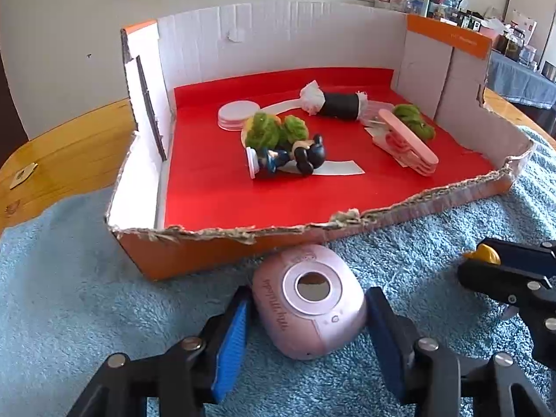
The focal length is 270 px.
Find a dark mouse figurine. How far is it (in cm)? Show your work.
Location: (309, 153)
Opposite edges: (305, 140), (315, 169)
Span in the image = sqrt((315 - 305)^2 + (169 - 140)^2) = 31 px
Physical span ≈ 1.9 cm
Distance from the camera = focal length * physical span / span in the image = 270 * 1.9 / 31 = 16.5 cm
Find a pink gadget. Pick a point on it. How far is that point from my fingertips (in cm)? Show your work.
Where the fingertips would meet: at (308, 294), depth ≈ 13.1 cm
Pink gadget: at (309, 299), depth ≈ 10.2 cm
Forward = object depth - fingertip depth = 10.2 - 13.1 = -2.9 cm
Right of the fingertips ≈ 0.1 cm
Down from the fingertips ≈ -0.6 cm
Distance = sqrt(forward^2 + right^2 + down^2) = sqrt((-2.9)^2 + 0.1^2 + (-0.6)^2) = 3.0 cm
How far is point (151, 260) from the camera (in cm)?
10.8
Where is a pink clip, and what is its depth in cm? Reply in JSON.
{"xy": [409, 149], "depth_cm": 18.1}
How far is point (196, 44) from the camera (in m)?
0.199
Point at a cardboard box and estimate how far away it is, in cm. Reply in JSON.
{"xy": [438, 62], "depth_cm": 21.6}
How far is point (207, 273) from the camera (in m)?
0.131
